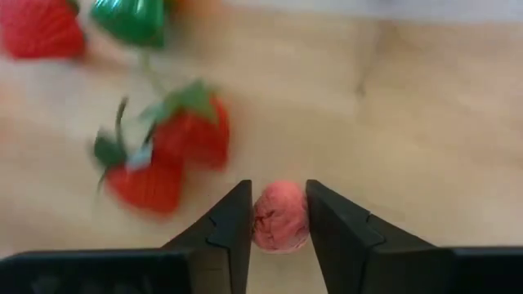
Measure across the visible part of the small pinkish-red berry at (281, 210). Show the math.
True size ≈ 2.7 cm
Opposite edges: (281, 180), (281, 252)
Size in pixels = 252 − 180 = 72 px
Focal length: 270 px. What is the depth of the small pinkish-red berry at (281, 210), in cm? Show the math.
Distance = focal length × true size / size in pixels = 270 × 2.7 / 72 = 10.1 cm
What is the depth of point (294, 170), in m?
0.12
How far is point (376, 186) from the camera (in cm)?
11.1
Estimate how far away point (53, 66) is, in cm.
15.1
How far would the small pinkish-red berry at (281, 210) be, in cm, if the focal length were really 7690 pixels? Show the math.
Distance = focal length × true size / size in pixels = 7690 × 2.7 / 72 = 288.4 cm
